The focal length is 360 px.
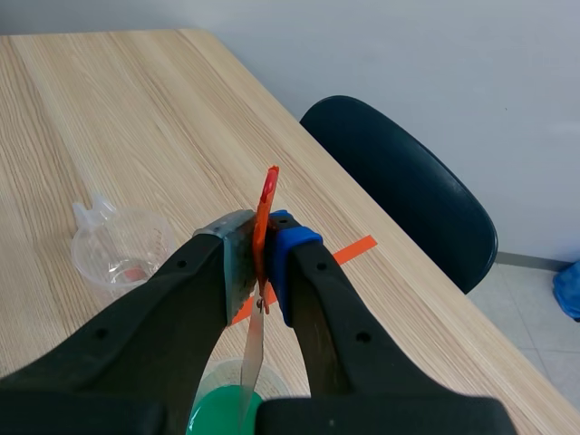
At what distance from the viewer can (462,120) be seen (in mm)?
1048

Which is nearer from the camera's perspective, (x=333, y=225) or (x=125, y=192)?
(x=125, y=192)

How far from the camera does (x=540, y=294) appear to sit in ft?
5.379

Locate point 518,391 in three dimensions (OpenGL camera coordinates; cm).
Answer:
(29.0, -23.0, -45.5)

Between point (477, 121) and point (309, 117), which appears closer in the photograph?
point (309, 117)

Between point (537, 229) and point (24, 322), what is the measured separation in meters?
1.710

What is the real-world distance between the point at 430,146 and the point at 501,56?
1.018 feet

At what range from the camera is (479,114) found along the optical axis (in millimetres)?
1032

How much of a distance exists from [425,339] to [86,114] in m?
0.613

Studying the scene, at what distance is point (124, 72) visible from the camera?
0.659 metres

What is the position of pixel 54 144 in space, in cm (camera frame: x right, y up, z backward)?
(-35.1, 10.4, -51.1)

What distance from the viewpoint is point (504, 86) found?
963 millimetres

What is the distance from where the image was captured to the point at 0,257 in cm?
39.1

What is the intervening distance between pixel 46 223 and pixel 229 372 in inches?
11.38

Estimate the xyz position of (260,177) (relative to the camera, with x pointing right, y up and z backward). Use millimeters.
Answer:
(-57, 62, -578)

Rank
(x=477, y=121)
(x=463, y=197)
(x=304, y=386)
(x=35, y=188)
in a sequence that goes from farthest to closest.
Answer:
(x=477, y=121), (x=463, y=197), (x=35, y=188), (x=304, y=386)

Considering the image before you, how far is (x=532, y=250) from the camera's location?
1595mm

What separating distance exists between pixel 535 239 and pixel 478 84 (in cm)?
91.1

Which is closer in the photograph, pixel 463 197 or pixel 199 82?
pixel 463 197

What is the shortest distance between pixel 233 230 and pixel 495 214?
1.513 m

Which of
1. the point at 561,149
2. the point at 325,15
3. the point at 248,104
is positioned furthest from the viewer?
the point at 561,149

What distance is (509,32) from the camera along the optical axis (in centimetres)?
85.1

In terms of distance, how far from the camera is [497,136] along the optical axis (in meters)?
1.097
